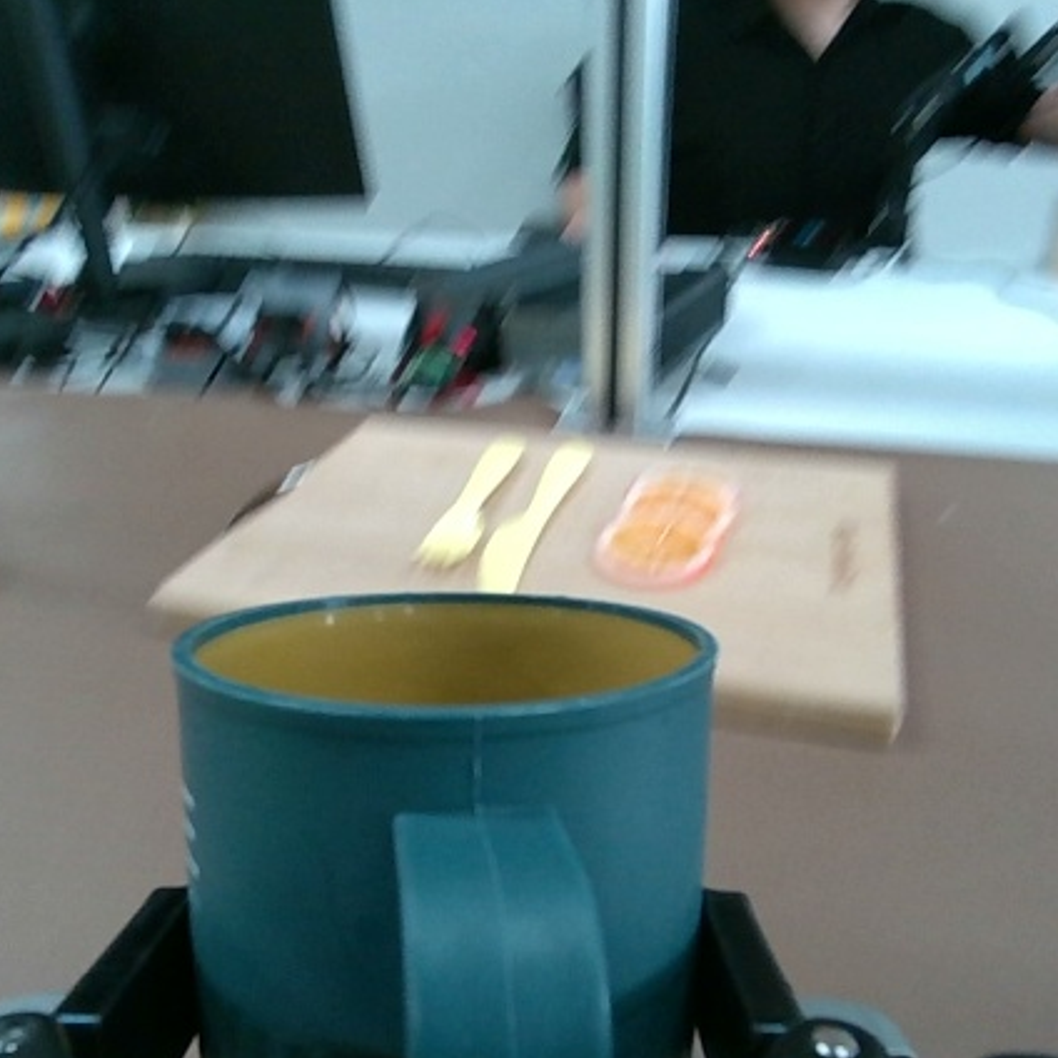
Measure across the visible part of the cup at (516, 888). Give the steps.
Physical size ≈ 6.9 cm
Opposite edges: (190, 888), (699, 888)
Apparent size = 699 - 190 = 509 px
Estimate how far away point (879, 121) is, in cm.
125.1
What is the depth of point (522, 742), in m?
0.112
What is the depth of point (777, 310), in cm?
100.4
